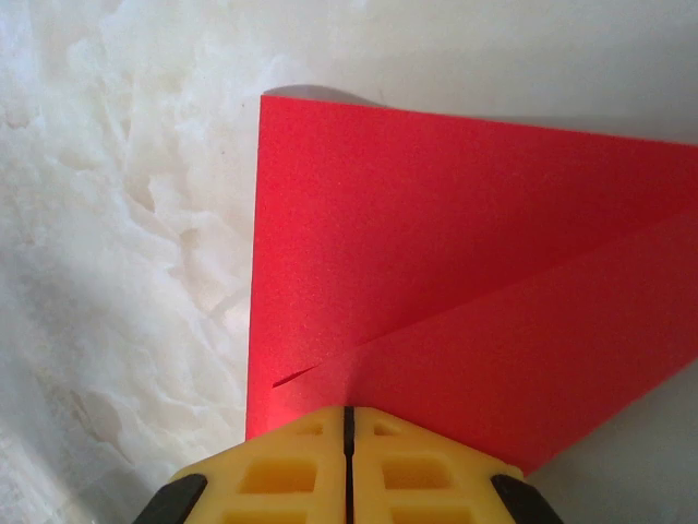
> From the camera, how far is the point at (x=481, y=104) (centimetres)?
6 cm.
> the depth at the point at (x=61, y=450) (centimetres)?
21 cm.
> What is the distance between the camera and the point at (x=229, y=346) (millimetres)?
113 mm.
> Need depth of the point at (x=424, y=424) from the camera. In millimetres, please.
79 mm.
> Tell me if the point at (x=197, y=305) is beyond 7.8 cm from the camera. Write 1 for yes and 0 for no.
1
